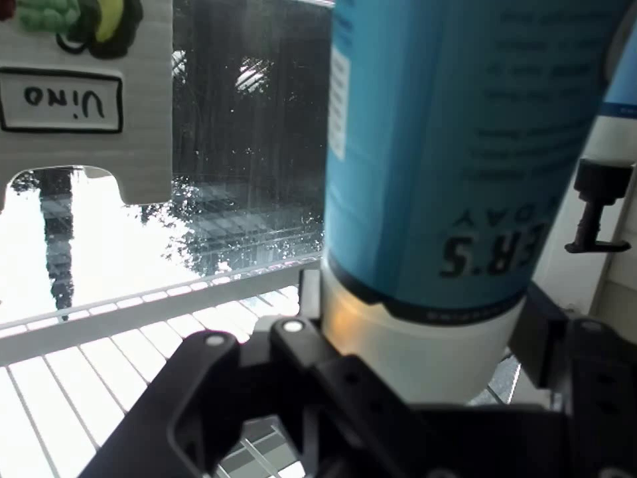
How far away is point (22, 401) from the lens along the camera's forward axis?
33.5 cm

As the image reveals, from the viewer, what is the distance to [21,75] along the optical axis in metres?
0.22

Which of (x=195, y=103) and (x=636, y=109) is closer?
(x=636, y=109)

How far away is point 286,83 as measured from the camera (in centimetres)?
59.0

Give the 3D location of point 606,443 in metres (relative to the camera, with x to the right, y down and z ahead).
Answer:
(0.044, 0.031, 0.075)

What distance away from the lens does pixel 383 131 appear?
9.2cm

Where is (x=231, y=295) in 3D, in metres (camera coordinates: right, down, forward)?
(-0.087, 0.057, 0.486)

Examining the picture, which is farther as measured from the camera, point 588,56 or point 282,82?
point 282,82

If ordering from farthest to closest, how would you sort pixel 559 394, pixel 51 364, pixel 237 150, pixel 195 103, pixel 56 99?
pixel 237 150, pixel 195 103, pixel 51 364, pixel 56 99, pixel 559 394

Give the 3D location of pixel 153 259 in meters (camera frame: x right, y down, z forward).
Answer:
(-0.184, 0.023, 0.543)

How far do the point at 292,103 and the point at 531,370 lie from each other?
52.0 cm

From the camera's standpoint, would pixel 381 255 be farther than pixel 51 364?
No

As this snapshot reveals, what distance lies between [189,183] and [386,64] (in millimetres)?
490

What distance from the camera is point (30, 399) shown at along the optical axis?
0.34 m

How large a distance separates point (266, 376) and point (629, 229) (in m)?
0.47

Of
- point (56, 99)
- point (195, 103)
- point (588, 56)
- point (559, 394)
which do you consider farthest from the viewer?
point (195, 103)

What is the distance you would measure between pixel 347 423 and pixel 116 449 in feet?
0.13

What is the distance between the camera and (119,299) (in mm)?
477

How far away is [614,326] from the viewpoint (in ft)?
1.61

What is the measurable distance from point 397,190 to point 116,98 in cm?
21.0

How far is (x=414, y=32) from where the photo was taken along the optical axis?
8.0 centimetres

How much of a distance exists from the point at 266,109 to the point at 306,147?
83 mm

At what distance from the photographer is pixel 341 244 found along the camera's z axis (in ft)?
0.38
